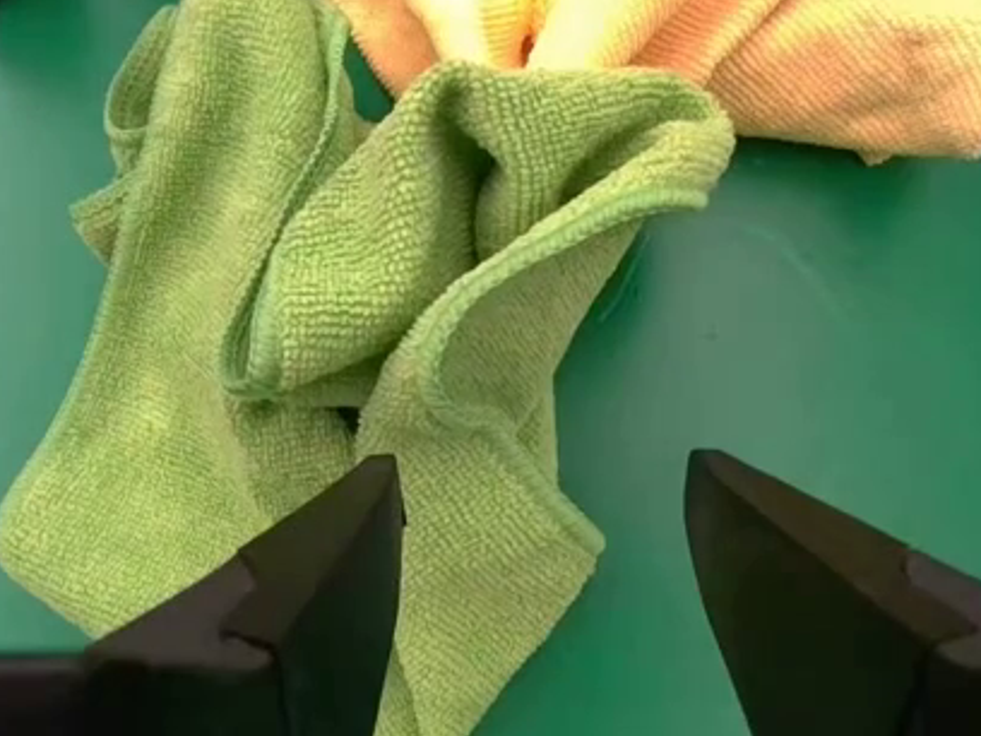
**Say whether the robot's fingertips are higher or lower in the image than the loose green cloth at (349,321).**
Lower

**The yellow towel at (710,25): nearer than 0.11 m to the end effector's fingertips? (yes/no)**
No

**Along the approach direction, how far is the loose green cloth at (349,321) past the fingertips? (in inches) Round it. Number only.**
2

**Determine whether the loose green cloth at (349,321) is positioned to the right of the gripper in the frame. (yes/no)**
No

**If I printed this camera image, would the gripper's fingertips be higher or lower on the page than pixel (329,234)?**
Lower

